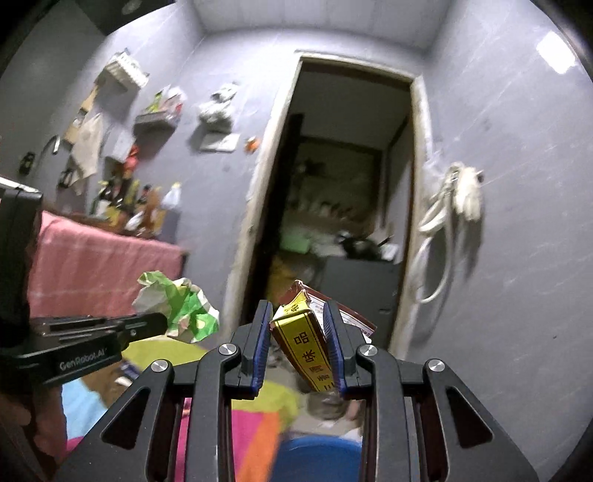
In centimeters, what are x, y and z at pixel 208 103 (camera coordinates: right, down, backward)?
(-40.4, -67.4, -86.0)

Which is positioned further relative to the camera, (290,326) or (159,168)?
(159,168)

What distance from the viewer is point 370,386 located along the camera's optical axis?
0.07m

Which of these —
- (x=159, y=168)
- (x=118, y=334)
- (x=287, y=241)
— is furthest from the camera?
(x=287, y=241)

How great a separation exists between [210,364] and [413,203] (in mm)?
1038

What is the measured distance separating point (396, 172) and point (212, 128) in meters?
1.50

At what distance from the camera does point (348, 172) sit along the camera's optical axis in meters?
2.19

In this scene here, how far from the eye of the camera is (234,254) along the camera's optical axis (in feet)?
2.88

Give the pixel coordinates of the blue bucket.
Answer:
(319, 460)

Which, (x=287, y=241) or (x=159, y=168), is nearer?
(x=159, y=168)

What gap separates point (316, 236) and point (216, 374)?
2.10m

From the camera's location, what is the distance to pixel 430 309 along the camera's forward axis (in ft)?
2.59

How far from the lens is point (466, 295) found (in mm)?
601

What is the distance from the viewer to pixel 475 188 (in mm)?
560

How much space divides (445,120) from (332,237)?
4.854ft

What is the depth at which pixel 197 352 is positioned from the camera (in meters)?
0.48

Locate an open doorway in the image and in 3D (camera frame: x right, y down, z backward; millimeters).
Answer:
(345, 208), at (496, -379, -2155)

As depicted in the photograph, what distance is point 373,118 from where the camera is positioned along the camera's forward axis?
1.65m

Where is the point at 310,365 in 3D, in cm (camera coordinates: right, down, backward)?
(0.9, 6.7, -11.8)
